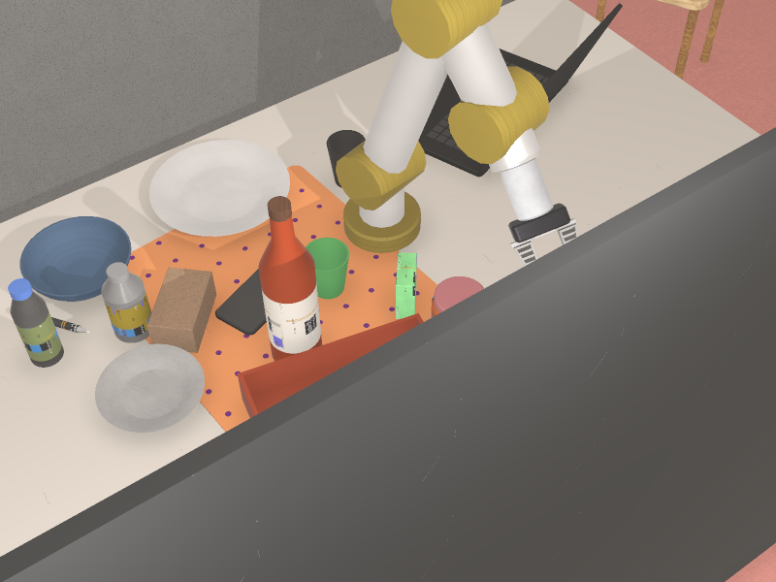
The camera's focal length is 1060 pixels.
Operator: The box at (x=182, y=308) — depth?
Robot: Estimated at 1.55 meters.
Operator: From where the camera sits, does the bowl at (x=74, y=257) lie nearer than the bottle at (x=288, y=286)? Reply YES or NO.
Robot: NO
Operator: From the camera's point of view, which is nearer: the point at (x=188, y=174) or the point at (x=139, y=409)?
Robot: The point at (x=139, y=409) is closest.
